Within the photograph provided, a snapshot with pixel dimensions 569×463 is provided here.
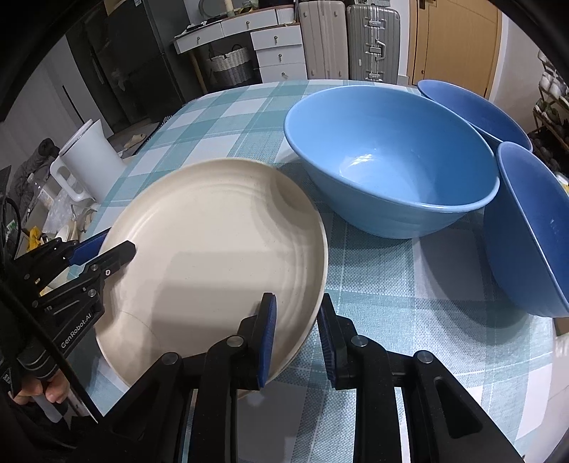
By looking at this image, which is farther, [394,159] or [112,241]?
[394,159]

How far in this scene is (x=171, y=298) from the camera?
0.17m

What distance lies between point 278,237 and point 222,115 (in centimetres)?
33.4

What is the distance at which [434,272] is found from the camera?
0.18m

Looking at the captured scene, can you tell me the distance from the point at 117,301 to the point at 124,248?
2.12 inches

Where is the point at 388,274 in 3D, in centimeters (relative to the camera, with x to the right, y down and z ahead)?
(8.5, 2.7, 18.3)

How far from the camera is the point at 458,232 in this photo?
19.2 centimetres

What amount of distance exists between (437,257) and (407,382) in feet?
0.52

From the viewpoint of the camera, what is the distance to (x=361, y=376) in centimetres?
6.2

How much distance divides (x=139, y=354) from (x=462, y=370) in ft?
0.95

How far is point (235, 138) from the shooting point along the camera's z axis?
0.30 metres

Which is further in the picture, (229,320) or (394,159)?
(394,159)

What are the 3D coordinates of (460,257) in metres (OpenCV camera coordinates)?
(0.172, 0.013, 0.179)

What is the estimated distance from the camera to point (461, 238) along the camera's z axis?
0.19m

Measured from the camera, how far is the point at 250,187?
19.8cm

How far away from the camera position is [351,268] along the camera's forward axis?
0.620 feet

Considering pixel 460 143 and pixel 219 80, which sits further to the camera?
pixel 219 80

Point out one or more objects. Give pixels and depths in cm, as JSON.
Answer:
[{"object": "large blue bowl", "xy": [387, 160], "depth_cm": 22.2}]
